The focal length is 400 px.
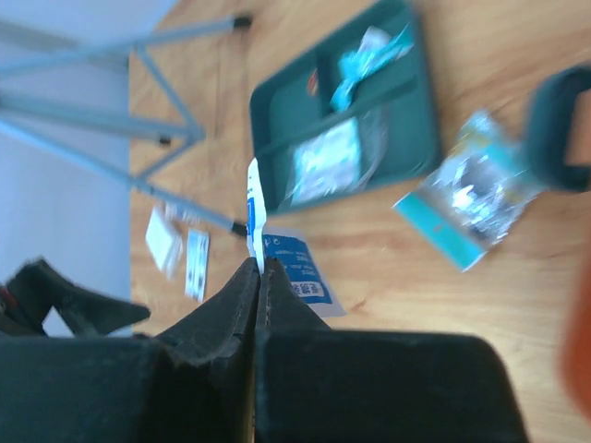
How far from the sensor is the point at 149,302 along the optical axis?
731 mm

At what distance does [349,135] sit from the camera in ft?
1.25

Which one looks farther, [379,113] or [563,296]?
[379,113]

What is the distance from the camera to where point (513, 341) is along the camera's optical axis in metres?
0.28

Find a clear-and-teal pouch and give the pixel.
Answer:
[469,197]

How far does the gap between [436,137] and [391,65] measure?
0.286ft

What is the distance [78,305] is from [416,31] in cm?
38.6

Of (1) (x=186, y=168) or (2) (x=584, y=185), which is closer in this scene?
(2) (x=584, y=185)

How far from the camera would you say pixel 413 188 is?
33.9 centimetres

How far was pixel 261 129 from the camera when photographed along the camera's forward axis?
46.9cm

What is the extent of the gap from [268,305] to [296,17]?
435 millimetres

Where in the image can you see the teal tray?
(416, 111)

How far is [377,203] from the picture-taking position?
0.36 m

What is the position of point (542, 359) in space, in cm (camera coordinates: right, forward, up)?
(16.2, 26.7, -9.0)

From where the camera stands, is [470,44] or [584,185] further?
[470,44]

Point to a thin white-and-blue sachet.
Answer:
(254, 212)

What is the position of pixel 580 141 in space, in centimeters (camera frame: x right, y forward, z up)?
(10.3, 14.8, 2.9)

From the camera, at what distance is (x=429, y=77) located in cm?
32.2

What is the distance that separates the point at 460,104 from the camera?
1.020 ft

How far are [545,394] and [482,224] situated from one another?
117 millimetres
